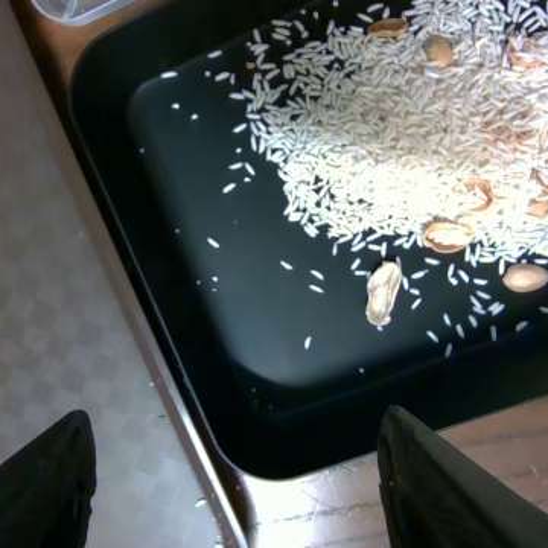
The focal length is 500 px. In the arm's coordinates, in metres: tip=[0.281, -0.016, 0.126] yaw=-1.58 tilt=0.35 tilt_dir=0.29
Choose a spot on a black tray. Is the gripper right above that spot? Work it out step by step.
Black tray: pixel (289, 401)
Where the gripper would land: (259, 319)
Gap right in the image ~ 0.015 m
Gap up in the image ~ -0.039 m
Image right, in the arm's axes = (cos(yaw), sin(yaw)) = (cos(-1.58), sin(-1.58)) = (-0.009, -1.000)
Image up, in the arm's axes = (-sin(yaw), cos(yaw)) = (1.000, -0.009)
Move = gap right * image right + gap up * image up = 0.015 * (-0.009, -1.000) + (-0.039) * (1.000, -0.009) = (-0.039, -0.015) m
Goal = tip + move = (0.281, -0.016) + (-0.039, -0.015) = (0.242, -0.031) m
Length of the move = sqrt((-0.039)**2 + (-0.015)**2) = 0.042 m
Lined up (within 0.02 m)? 0.042 >= 0.02, so no
